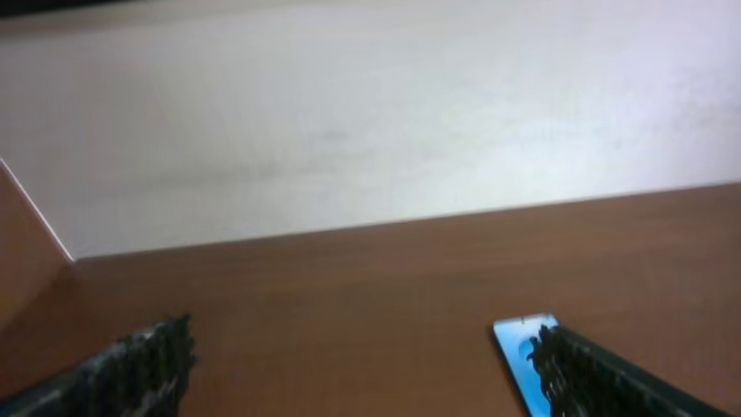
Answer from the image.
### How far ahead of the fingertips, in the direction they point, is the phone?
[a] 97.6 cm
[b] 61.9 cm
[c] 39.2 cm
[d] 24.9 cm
[d] 24.9 cm

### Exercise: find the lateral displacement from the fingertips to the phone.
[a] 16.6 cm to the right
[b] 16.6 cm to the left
[a] 16.6 cm to the right

